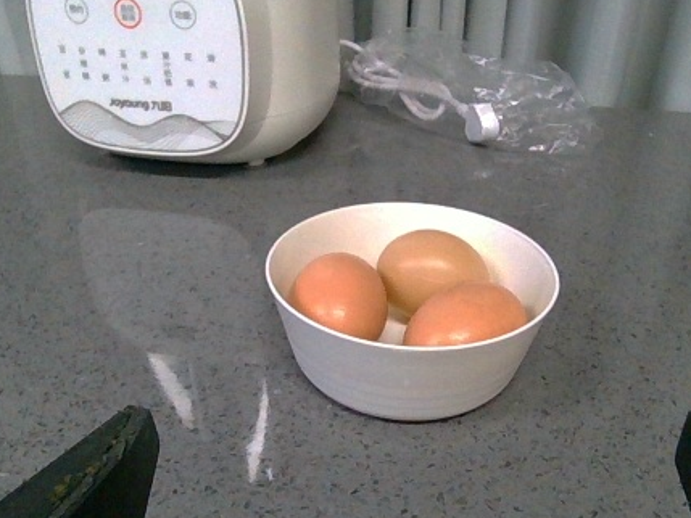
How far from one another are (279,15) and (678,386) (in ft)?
1.042

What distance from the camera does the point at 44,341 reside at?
0.292 m

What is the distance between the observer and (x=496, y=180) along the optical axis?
473 millimetres

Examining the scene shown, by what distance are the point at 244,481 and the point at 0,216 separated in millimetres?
282

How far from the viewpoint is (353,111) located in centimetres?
61.6

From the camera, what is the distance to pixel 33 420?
0.247 metres

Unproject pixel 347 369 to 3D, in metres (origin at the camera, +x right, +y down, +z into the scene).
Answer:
(0.001, 0.040, 0.230)

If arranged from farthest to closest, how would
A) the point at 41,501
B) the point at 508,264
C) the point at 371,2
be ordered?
the point at 371,2
the point at 508,264
the point at 41,501

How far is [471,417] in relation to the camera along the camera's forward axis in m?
0.251

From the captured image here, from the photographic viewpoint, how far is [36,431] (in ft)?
0.793

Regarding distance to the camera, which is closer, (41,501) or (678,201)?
(41,501)

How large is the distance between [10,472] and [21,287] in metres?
0.134

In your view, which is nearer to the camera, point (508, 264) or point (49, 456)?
point (49, 456)

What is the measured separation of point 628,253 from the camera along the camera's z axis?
1.238 ft

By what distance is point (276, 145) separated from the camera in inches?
18.27

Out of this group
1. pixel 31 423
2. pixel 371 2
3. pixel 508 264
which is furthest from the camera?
pixel 371 2

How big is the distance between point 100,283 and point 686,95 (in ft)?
1.972

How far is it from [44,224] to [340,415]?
249mm

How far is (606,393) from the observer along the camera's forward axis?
0.265 meters

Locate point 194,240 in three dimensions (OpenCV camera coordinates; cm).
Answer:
(-8.9, -1.1, 38.0)

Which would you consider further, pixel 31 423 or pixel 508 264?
pixel 508 264

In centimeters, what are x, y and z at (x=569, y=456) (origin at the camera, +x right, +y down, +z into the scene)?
(8.3, 7.3, 23.3)

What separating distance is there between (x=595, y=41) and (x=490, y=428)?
1.718 ft
